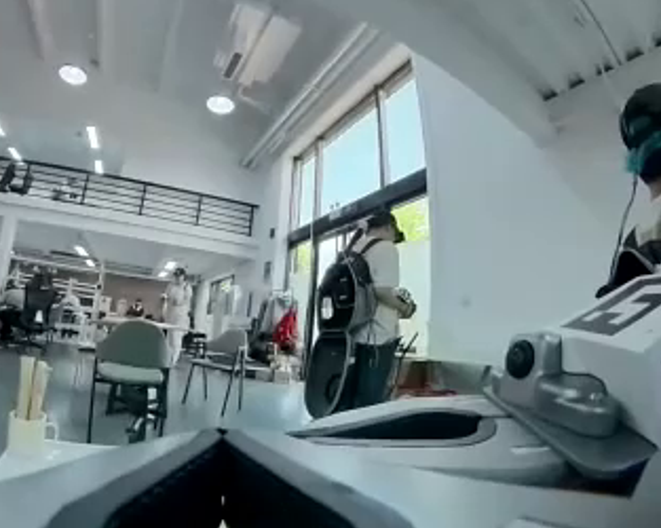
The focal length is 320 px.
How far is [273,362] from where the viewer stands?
190.32 inches

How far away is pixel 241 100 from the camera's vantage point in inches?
247.52

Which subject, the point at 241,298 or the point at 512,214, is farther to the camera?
the point at 241,298

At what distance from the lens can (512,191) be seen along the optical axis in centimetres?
266.6

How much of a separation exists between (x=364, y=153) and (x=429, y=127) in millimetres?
1580

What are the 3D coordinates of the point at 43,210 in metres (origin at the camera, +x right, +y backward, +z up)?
(-5.358, -4.395, 1.134)

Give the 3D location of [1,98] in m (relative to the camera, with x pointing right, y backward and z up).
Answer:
(-6.667, -3.959, 3.848)

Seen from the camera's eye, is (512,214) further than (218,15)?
No

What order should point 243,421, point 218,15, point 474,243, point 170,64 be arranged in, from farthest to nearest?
point 170,64
point 218,15
point 474,243
point 243,421

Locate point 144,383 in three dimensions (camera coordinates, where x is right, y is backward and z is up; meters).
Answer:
(-1.104, -1.648, -0.757)

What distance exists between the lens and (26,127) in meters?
5.067

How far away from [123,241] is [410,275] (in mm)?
5744

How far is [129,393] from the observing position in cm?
235.4

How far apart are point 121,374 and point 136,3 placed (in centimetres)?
618.3

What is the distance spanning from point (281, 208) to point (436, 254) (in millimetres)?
3878

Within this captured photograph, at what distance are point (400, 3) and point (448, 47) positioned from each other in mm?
360

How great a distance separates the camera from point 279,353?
4.899 meters

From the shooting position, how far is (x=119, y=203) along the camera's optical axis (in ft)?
17.918

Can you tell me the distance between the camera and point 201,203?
661.1 centimetres

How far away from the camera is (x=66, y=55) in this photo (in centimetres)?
454.4

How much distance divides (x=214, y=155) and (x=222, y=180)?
65.4 centimetres

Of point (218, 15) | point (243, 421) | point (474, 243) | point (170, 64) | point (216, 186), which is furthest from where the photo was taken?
point (216, 186)

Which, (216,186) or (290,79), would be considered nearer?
(290,79)
